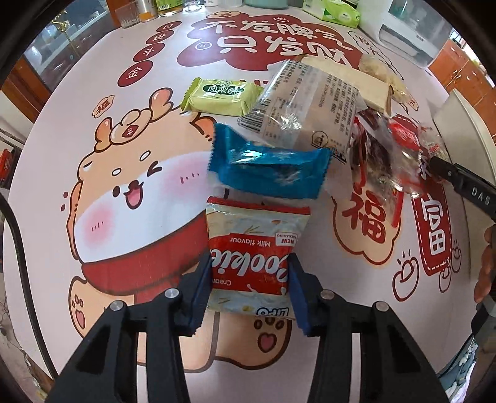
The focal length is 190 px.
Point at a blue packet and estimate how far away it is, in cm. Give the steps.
Position in the image: (245, 165)
Opposite edges: (212, 152), (324, 179)
Apparent span = sqrt((324 - 212)^2 + (179 - 152)^2) = 115 px
Actual span: about 6.8 cm
Distance from the camera = focal length * actual span / apparent span = 190 * 6.8 / 115 = 11.2 cm
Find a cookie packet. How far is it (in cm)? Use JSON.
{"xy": [219, 97], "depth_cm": 13.8}
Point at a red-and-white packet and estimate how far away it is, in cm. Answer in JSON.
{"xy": [252, 240], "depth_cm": 10.6}
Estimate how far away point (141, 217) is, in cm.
12.7
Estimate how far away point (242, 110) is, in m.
0.141
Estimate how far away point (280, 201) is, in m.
0.121
